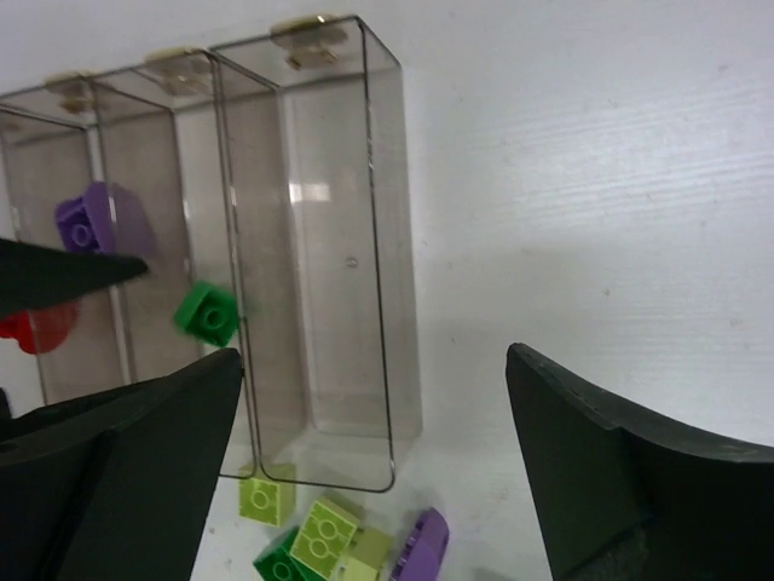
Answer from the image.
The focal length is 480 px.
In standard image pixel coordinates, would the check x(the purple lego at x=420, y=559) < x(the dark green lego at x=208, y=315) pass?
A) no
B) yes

A)

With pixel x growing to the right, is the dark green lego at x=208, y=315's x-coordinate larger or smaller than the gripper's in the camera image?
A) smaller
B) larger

A)

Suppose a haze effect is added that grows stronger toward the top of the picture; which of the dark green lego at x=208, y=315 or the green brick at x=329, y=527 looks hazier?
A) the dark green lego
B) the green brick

A)

